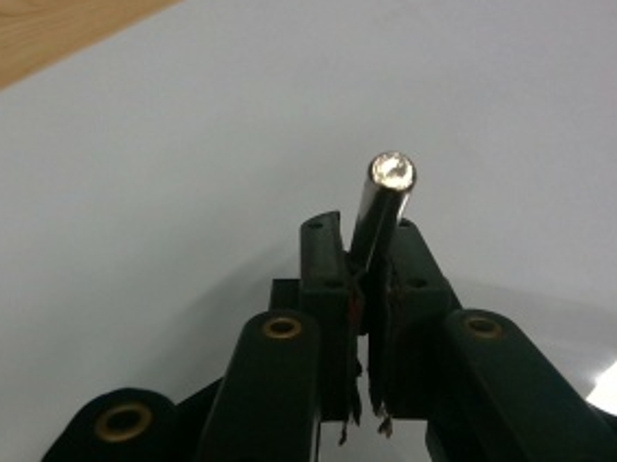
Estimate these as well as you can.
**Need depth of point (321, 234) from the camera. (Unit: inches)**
3.8 inches

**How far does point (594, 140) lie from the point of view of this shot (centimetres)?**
17.1 centimetres

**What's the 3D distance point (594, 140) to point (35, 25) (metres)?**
0.240 metres

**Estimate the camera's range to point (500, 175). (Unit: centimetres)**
16.2 centimetres

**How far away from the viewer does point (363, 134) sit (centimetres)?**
16.8 centimetres

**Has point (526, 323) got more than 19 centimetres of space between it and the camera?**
nope

